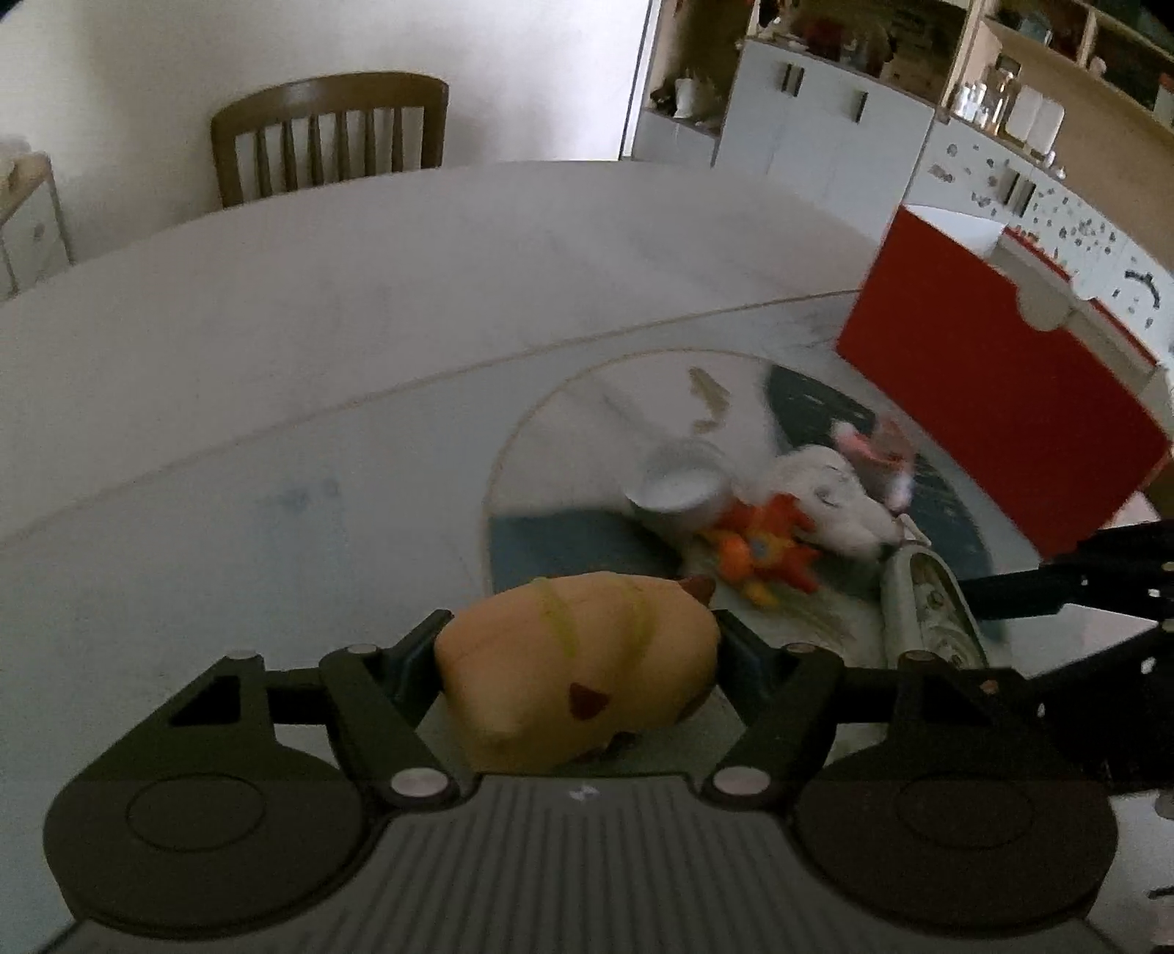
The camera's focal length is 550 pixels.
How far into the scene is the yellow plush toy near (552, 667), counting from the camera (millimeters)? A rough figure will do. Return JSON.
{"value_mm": 109}
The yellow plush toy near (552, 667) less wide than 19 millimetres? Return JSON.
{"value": false}
